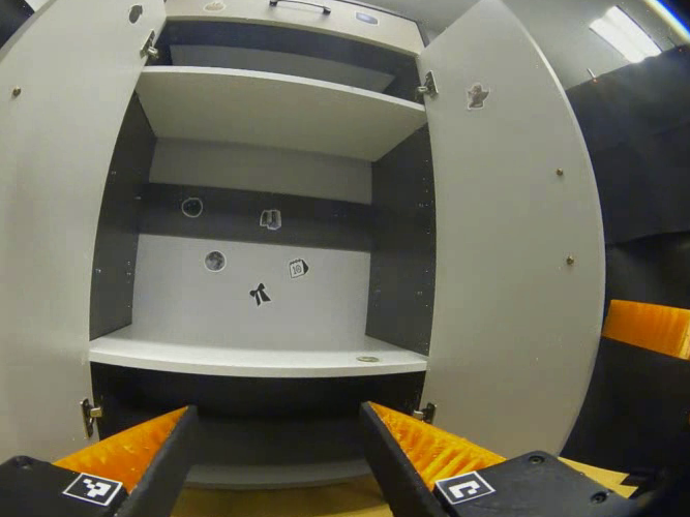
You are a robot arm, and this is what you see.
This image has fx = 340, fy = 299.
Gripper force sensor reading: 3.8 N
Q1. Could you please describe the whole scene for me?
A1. A pale cabinet stands with both of its doors wide open, showing mostly empty shelves and a dark interior with several small stickers on the back. Two black and orange gripper fingers reach in from the bottom of the view, each with a black-and-white marker near its base. There is dark material on the right and a bright ceiling light at the top right.

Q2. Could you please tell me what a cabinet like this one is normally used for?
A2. Storing things

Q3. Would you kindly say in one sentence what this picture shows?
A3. It shows a robot gripper in front of an open, mostly empty cabinet decorated with small stickers.

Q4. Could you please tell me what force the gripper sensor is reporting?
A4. The gripper force sensor is reporting 3.8 N.

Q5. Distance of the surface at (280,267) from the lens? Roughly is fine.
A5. 629 millimetres

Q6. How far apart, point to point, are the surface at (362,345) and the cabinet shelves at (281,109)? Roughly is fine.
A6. 476 millimetres

